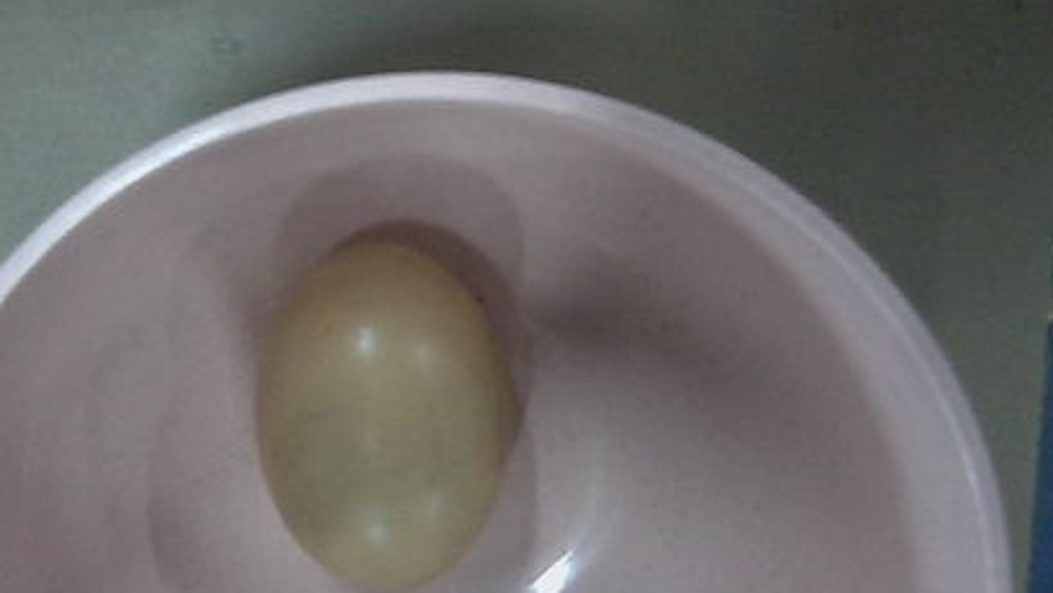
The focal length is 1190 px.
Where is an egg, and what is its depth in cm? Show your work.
Pixel: (389, 404)
Endpoints: (314, 554), (453, 276)
Span in the image = sqrt((453 - 314)**2 + (554 - 276)**2) = 311 px
Real span ~ 5.0 cm
Distance from the camera = focal length * real span / span in the image = 1190 * 5.0 / 311 = 19.1 cm
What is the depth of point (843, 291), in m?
0.153
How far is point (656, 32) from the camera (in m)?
0.212
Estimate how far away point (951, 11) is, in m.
0.211
